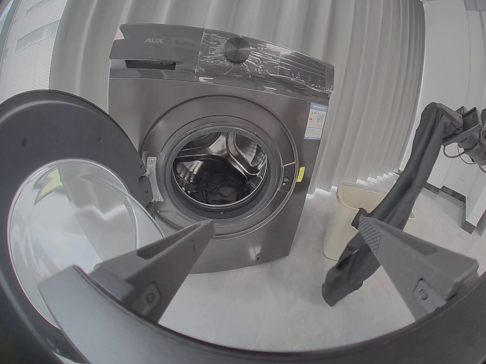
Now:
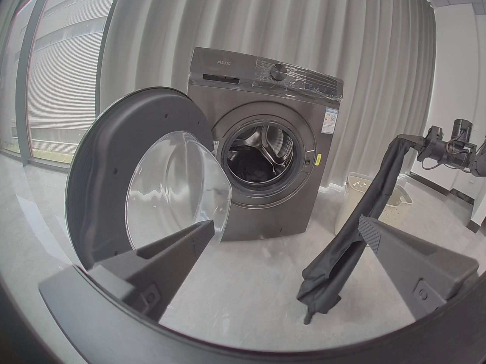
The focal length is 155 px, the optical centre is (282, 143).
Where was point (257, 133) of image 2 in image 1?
[223, 137]
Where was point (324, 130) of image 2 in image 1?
[307, 135]
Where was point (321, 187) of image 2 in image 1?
[308, 195]
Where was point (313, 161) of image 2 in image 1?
[295, 177]
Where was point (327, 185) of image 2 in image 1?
[313, 191]
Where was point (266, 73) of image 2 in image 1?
[217, 53]
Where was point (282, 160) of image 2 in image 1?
[257, 169]
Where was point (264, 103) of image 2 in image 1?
[217, 98]
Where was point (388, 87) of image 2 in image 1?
[378, 81]
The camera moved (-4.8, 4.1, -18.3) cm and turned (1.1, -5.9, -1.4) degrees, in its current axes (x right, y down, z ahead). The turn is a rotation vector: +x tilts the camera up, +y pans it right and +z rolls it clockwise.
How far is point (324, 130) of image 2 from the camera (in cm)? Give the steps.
In image 1: (307, 135)
Lens distortion: small
Corrected for the turn = (307, 135) rotated by (-1.1, 5.9, 1.4) degrees = (324, 139)
Disparity in y = 139 - 130 = 9 px, too small to triangulate
Depth by eye: about 63.7 cm
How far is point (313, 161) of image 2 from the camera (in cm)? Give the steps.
In image 1: (295, 177)
Lens distortion: small
Corrected for the turn = (295, 177) rotated by (-1.1, 5.9, 1.4) degrees = (310, 181)
Disparity in y = 181 - 161 = 20 px
Pixels from centre = 181 - 143 = 38 px
Depth = (focal length * move down - pixels from centre * move ahead) / disparity = (155 * 4.1 - 38 * (-18.3)) / 20 = (635.5 - (-695.4)) / 20 = 1330.9 / 20 = 66.5 cm
